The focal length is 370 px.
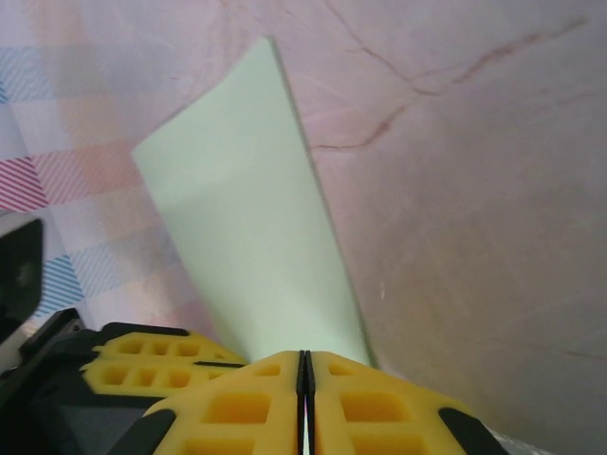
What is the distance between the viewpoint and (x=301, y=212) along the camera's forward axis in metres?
0.101

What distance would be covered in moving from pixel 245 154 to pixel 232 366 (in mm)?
92

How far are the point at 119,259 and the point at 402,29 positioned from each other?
294 millimetres

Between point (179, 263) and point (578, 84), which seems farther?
point (179, 263)

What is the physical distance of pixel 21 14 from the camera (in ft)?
0.944

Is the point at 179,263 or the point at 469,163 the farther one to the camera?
the point at 179,263

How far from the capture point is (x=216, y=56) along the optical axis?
10.8 centimetres

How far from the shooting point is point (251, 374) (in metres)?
0.075

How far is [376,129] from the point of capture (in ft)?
0.242

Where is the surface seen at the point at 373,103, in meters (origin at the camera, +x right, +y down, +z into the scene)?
(0.014, -0.024, 0.072)

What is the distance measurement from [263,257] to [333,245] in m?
0.036

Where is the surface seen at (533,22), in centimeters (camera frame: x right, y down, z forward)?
(3.1, -2.8, 4.9)

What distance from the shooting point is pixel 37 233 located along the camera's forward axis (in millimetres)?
147

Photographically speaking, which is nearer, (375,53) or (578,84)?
(578,84)

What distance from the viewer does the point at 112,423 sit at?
130 mm

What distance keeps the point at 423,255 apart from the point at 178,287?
0.528 feet

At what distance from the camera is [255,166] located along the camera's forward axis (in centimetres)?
11.0

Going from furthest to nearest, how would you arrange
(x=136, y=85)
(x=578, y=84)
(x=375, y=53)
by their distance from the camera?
(x=136, y=85), (x=375, y=53), (x=578, y=84)

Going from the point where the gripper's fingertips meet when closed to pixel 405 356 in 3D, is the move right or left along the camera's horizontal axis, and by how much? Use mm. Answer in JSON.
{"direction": "right", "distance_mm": 24}

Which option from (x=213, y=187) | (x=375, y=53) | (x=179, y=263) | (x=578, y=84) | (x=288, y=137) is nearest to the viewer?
(x=578, y=84)

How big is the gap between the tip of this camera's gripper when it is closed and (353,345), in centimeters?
1.6

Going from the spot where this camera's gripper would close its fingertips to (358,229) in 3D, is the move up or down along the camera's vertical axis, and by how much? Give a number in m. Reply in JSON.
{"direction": "up", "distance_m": 0.035}

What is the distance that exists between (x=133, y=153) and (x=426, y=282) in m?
0.169

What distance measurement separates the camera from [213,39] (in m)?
0.106

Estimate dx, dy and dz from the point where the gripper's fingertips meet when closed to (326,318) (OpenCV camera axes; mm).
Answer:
(6, -9, 14)

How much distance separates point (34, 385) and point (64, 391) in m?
0.017

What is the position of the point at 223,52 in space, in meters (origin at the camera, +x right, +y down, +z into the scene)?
(-0.021, -0.050, 0.105)
